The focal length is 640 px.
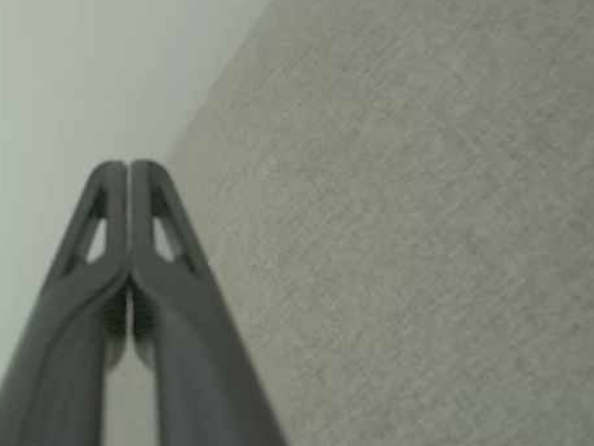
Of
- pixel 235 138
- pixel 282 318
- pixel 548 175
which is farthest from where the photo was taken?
pixel 235 138

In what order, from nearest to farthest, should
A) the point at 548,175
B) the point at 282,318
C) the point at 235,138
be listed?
the point at 548,175 < the point at 282,318 < the point at 235,138

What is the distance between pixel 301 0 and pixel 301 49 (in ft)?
0.174

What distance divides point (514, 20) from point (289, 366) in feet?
0.497

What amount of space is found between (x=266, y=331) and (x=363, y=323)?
57mm

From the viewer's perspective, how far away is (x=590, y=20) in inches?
8.38

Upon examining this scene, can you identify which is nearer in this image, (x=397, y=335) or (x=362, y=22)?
(x=397, y=335)

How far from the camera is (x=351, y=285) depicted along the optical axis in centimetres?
25.6

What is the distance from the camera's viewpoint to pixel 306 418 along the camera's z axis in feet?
0.826

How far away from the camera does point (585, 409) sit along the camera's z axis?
18.3cm

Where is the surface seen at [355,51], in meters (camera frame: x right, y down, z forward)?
(0.026, -0.080, 0.304)

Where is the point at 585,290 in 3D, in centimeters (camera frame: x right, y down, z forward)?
(7.2, 1.6, 19.1)

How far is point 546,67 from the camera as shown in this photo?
0.219 m

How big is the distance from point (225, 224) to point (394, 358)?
0.144m

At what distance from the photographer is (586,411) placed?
0.183 meters

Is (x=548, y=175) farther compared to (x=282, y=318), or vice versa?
(x=282, y=318)

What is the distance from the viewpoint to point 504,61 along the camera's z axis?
0.233 m

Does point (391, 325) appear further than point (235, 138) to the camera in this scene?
No

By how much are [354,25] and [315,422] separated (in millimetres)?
182

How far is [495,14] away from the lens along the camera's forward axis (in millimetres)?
242

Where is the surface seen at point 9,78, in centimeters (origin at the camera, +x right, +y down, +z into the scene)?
(-29.9, -15.1, 61.2)

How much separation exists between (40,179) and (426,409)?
0.598 metres

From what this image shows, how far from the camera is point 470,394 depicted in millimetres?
207
